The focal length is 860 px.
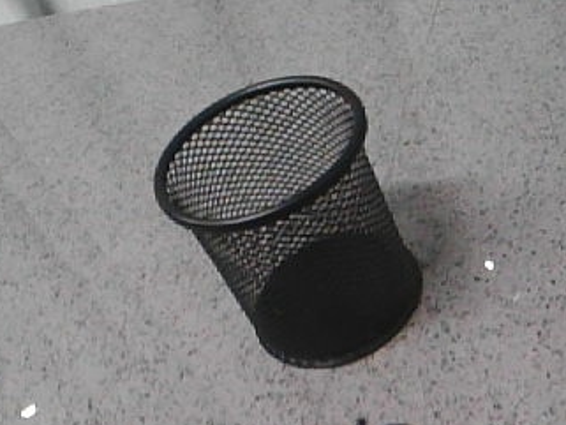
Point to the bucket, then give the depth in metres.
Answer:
(291, 219), 0.317 metres

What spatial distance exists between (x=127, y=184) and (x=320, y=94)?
0.685 feet

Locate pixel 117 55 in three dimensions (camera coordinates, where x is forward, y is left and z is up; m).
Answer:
(0.663, 0.120, 0.115)

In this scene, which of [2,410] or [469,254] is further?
[2,410]

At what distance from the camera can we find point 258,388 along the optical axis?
1.251 ft

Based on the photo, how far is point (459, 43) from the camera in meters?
0.513

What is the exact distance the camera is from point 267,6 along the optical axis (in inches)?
24.99

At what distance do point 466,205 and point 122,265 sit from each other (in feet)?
0.629

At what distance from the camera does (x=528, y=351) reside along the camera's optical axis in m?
0.339

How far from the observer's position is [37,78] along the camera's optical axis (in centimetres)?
68.5

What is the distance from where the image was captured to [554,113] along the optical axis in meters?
0.437

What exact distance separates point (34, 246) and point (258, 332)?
0.197 m

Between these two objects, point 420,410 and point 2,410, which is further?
point 2,410

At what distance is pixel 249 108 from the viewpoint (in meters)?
0.377

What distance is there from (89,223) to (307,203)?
0.808ft

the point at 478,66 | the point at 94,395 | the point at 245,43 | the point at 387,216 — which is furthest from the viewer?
the point at 245,43

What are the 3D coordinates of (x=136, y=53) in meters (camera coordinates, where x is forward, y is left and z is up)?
(0.655, 0.105, 0.115)

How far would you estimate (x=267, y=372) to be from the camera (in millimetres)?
385
